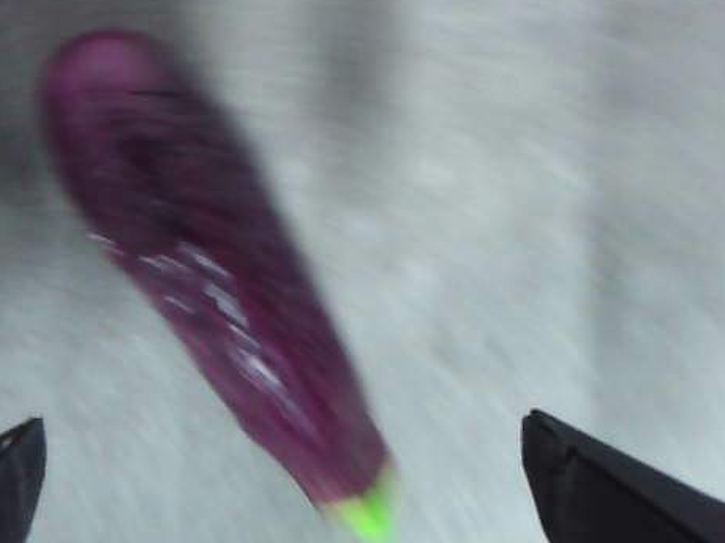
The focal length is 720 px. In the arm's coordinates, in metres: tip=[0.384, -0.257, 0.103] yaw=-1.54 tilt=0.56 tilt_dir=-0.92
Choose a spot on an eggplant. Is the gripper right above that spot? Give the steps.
Eggplant: pixel (218, 284)
Spot straight below the gripper: (152, 373)
Gap right in the picture ≈ 0.007 m
Gap up in the picture ≈ 0.027 m
Picture right, in the arm's axes = (cos(yaw), sin(yaw)) = (cos(-1.54), sin(-1.54)) = (0.031, -1.000)
Picture up, in the arm's axes = (-sin(yaw), cos(yaw)) = (1.000, 0.031)
Move = gap right × picture right + gap up × picture up = 0.007 × (0.031, -1.000) + 0.027 × (1.000, 0.031) = (0.027, -0.006) m
Target = tip + move = (0.384, -0.257) + (0.027, -0.006) = (0.411, -0.263) m
Distance to move = √(0.027² + (-0.006)²) = 0.028 m
Lined up (within 0.02 m)? 0.028 ≥ 0.02, so no
